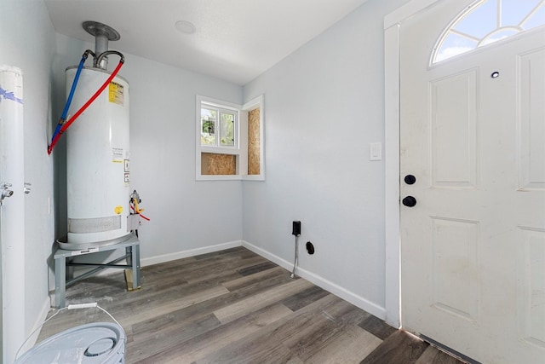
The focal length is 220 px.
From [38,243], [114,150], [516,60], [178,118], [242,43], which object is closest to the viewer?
[516,60]

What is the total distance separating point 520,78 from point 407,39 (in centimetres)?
66

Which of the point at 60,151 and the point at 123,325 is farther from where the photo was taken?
the point at 60,151

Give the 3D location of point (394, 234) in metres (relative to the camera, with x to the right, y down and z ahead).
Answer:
(0.85, 0.37, 1.55)

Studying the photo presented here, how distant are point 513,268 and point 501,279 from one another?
79 millimetres

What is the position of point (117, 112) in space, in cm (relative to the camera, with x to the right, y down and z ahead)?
(-131, -59, 188)

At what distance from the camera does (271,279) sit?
7.43 feet

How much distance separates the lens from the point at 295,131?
2.40 m

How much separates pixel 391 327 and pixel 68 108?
289cm

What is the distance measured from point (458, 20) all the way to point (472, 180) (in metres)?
0.91

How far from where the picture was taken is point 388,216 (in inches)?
62.2

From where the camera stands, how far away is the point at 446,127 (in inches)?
51.9

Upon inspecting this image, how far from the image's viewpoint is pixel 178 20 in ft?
6.37

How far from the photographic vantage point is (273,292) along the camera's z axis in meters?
2.00

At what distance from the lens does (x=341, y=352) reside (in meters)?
1.34

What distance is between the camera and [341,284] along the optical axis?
1945 mm

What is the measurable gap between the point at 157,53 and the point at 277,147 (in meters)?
1.68

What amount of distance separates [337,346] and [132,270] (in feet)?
5.97

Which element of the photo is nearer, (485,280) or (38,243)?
(485,280)

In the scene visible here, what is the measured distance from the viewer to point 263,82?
9.53ft

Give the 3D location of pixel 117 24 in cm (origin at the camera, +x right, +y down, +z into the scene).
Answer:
(-139, -141, 200)

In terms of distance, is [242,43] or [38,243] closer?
[38,243]

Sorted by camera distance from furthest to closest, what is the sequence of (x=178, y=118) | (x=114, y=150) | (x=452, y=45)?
(x=178, y=118) → (x=114, y=150) → (x=452, y=45)
